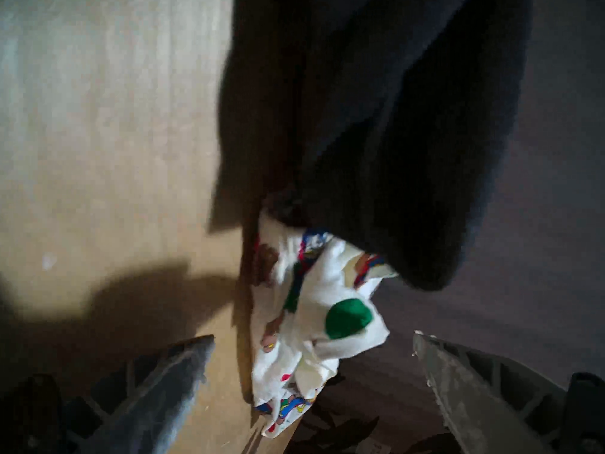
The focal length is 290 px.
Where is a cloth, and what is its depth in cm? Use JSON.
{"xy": [314, 314], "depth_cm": 13.1}
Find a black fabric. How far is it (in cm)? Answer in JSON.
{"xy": [410, 67], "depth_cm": 7.3}
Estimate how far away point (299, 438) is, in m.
1.113
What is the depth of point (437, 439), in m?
1.089
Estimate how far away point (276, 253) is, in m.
0.132
